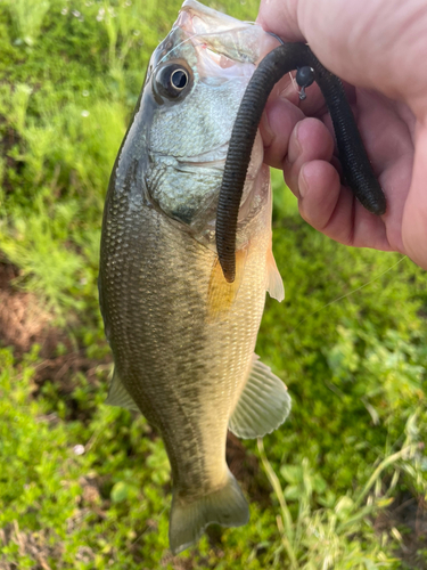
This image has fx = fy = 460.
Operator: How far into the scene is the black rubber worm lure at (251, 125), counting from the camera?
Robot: 0.146 m from the camera.
